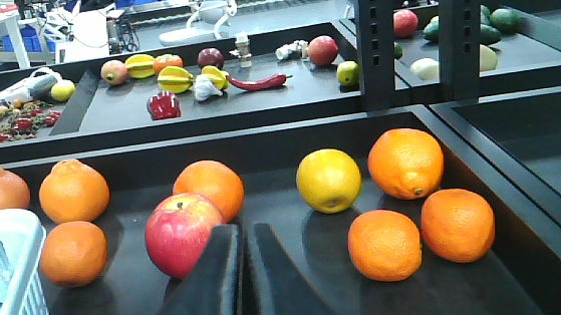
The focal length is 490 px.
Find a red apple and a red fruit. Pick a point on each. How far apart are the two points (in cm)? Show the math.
Red apple: at (181, 223), depth: about 55.0 cm
Red fruit: at (405, 21), depth: about 145.2 cm
Difference across the image: about 70.6 cm
Depth difference = 145.2 - 55.0 = 90.2 cm
Distance = sqrt(difference across the image^2 + depth difference^2) = sqrt(70.6^2 + 90.2^2) = 114.5 cm
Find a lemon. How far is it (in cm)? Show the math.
Pixel: (327, 177)
Opposite edges: (296, 181), (361, 181)
Span in pixels = 361 - 296 = 65 px
Physical span: about 8.5 cm
Depth = focal length * physical span / span in pixels = 490 * 8.5 / 65 = 64.1 cm
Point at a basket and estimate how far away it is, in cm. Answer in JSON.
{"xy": [4, 295], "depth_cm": 37.6}
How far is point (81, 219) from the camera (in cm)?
72.0
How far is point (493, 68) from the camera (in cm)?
104.7
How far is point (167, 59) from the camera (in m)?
1.454
